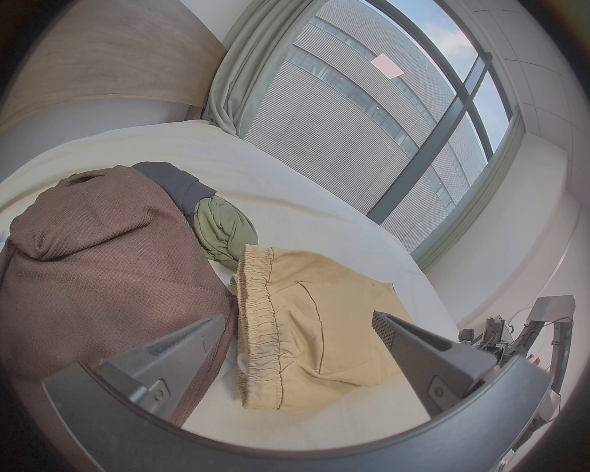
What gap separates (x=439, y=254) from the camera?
1470 mm

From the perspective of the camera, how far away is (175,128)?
455 millimetres

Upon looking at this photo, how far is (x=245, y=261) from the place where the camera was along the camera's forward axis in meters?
0.153

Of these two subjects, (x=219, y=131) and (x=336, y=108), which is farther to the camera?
(x=336, y=108)

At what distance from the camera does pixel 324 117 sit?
0.969m

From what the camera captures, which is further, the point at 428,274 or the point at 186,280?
the point at 428,274

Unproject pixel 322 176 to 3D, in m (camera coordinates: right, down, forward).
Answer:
(0.217, -0.476, 1.201)

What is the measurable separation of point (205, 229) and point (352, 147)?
1.252 m

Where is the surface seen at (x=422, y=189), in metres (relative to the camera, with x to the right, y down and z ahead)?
(1.197, -0.441, 1.207)

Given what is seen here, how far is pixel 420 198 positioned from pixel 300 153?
1.193 m

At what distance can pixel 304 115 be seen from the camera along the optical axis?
95.7 centimetres

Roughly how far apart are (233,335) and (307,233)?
308mm

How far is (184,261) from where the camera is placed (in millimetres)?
146

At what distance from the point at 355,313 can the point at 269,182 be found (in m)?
0.460

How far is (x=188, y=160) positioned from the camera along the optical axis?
342 mm

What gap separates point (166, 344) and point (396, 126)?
158.0cm

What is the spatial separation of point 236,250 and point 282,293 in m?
0.089

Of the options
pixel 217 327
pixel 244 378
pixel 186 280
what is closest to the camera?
pixel 217 327

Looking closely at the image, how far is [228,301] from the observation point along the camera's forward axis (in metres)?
0.159

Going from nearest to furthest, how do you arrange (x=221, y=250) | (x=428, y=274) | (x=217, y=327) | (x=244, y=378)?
(x=217, y=327) < (x=244, y=378) < (x=221, y=250) < (x=428, y=274)

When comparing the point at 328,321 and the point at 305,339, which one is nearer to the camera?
the point at 305,339

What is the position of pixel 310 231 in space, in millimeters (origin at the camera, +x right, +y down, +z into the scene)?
(42, -15, 433)

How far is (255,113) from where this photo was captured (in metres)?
0.840
